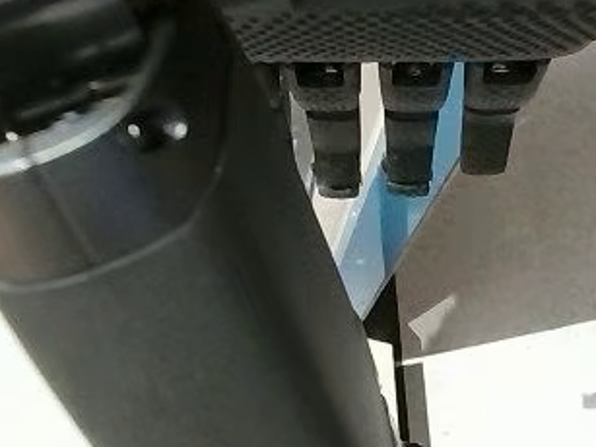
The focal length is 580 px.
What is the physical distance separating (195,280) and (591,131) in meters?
0.760

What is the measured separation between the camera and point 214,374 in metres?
0.060

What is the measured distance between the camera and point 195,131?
53mm

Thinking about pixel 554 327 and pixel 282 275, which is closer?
pixel 282 275

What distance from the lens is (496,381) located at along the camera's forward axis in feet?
2.296

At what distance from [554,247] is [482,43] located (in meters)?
0.681

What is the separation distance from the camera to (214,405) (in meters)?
0.062

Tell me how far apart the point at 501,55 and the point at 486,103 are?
0.208 feet

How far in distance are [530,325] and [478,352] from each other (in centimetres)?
8.0

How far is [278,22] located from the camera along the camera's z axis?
7.4 centimetres

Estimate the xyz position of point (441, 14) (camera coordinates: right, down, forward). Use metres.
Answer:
(0.018, -0.025, 0.073)

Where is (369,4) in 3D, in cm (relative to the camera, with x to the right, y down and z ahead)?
(0.8, -2.2, 6.4)

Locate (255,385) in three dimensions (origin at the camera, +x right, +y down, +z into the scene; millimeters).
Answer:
(-5, 17, 62)

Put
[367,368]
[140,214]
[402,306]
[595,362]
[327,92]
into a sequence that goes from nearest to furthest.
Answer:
[140,214]
[367,368]
[327,92]
[595,362]
[402,306]

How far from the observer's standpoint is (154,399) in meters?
0.061

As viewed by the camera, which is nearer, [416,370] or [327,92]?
[327,92]

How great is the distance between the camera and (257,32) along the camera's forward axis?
7.9 centimetres

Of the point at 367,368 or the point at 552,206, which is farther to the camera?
the point at 552,206

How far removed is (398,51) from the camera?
0.300 ft

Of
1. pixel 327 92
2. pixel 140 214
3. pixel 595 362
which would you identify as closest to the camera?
pixel 140 214

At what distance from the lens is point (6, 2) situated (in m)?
0.049

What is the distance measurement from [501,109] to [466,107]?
0.034 feet

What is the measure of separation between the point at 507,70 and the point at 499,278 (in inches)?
25.70
